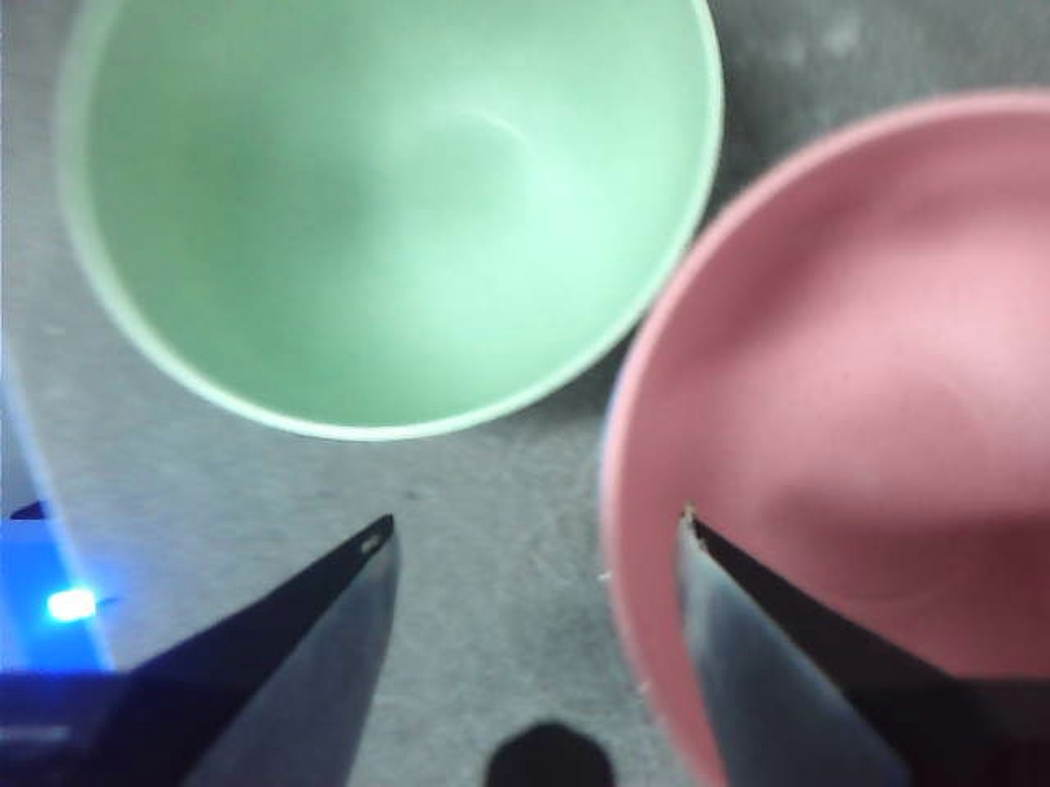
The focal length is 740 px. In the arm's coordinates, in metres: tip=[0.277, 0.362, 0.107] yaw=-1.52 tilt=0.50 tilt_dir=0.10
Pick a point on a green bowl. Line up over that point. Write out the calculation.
Green bowl: pixel (386, 205)
Spot straight below the gripper: (543, 515)
Gap right in the picture ≈ -0.049 m
Gap up in the picture ≈ 0.096 m
Picture right, in the arm's axes = (cos(yaw), sin(yaw)) = (cos(-1.52), sin(-1.52)) = (0.051, -0.999)
Picture up, in the arm's axes = (-sin(yaw), cos(yaw)) = (0.999, 0.051)
Move = gap right × picture right + gap up × picture up = -0.049 × (0.051, -0.999) + 0.096 × (0.999, 0.051) = (0.093, 0.054) m
New position = tip + move = (0.277, 0.362) + (0.093, 0.054) = (0.370, 0.416) m
Distance to move = √(0.093² + 0.054²) = 0.108 m
Lined up to begin with (within 0.02 m)? 0.108 ≥ 0.02, so no
